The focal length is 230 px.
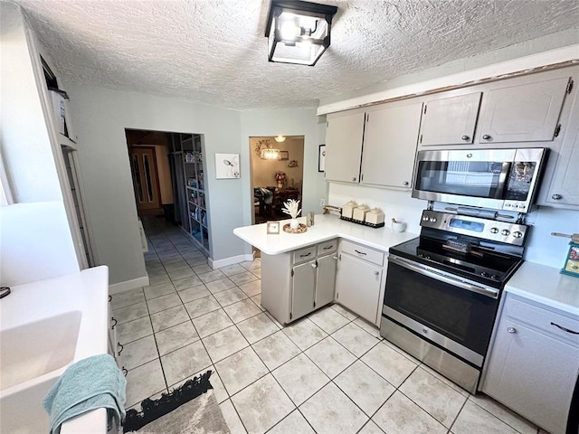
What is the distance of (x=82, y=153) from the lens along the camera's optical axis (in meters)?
2.39

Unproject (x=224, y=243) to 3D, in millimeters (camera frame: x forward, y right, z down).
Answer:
(3566, -1006, 415)

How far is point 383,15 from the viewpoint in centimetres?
122

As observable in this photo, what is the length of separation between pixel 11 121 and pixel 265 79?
172 cm

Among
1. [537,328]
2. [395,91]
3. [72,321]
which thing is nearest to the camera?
[72,321]

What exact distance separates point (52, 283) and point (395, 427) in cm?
227

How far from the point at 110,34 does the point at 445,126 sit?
240 centimetres

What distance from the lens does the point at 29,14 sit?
3.92 feet

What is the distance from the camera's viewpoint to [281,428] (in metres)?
1.43

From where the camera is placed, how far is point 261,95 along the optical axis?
261 cm

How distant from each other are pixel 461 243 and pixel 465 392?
42.7 inches

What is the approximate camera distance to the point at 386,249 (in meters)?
1.97

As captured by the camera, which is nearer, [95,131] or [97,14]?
[97,14]

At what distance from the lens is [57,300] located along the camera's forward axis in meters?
1.21

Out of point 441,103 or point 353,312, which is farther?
point 353,312

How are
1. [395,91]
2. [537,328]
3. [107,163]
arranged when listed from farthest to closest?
1. [107,163]
2. [395,91]
3. [537,328]

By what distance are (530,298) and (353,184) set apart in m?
1.88

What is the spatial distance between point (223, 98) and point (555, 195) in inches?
119

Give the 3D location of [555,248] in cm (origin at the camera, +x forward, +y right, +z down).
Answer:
(161, 186, 22)

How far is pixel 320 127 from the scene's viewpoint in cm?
340

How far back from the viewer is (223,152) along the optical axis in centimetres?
327

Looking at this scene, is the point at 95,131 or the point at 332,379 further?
the point at 95,131

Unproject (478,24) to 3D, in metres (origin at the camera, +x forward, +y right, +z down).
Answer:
(1.32, 1.08, -1.11)
